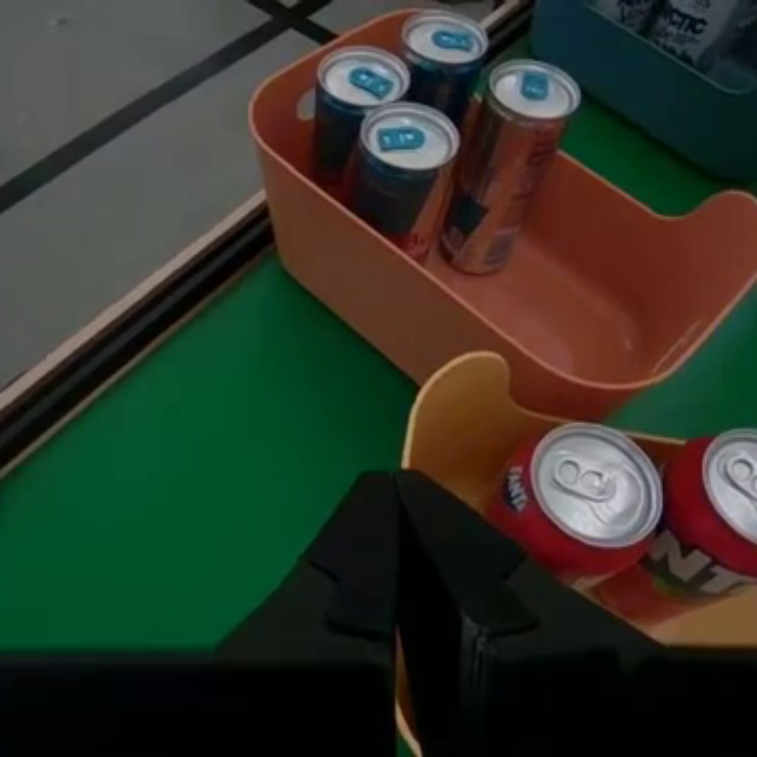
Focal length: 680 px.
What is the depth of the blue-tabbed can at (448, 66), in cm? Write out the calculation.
Actual span ≈ 4.5 cm
Endpoints: (405, 51), (477, 76)
Apparent span = √((477 - 405)² + (76 - 51)²) = 76 px
Distance from the camera = focal length · actual span / apparent span = 680 · 4.5 / 76 = 40.3 cm
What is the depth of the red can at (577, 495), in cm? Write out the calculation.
Actual span ≈ 6.1 cm
Endpoints: (521, 449), (644, 551)
Apparent span = √((644 - 521)² + (551 - 449)²) = 160 px
Distance from the camera = focal length · actual span / apparent span = 680 · 6.1 / 160 = 25.9 cm
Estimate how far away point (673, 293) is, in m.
0.43
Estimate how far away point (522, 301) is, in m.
0.48
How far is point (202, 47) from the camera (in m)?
1.98
